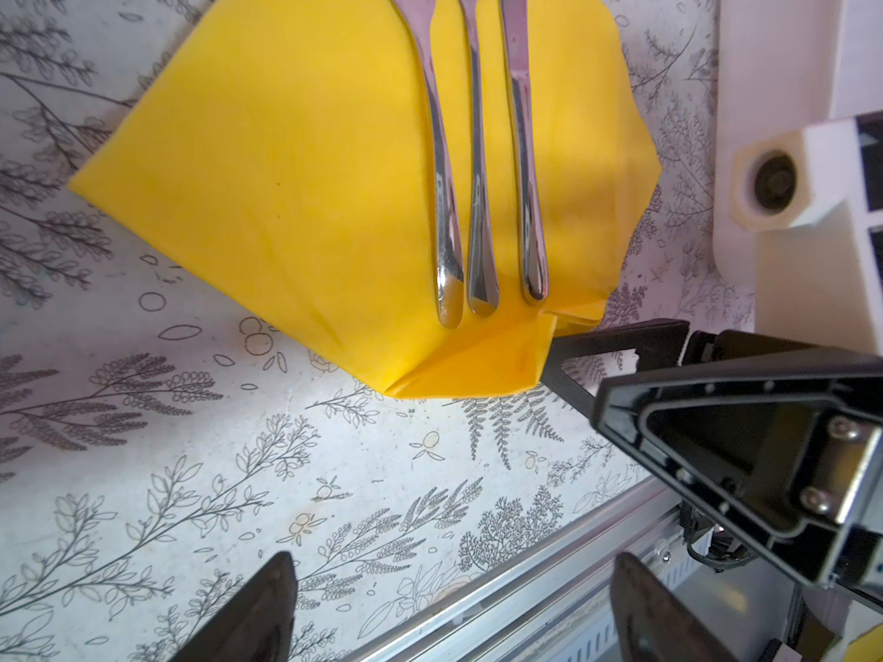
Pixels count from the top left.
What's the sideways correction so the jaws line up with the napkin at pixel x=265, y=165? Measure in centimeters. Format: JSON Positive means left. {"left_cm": 6.0}
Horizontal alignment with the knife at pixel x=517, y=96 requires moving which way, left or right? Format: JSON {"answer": "right"}
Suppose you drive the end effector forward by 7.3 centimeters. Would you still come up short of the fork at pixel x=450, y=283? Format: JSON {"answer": true}
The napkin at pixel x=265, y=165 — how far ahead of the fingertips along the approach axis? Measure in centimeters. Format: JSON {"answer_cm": 7.9}
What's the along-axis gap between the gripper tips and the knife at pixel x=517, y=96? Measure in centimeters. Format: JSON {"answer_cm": 14.0}
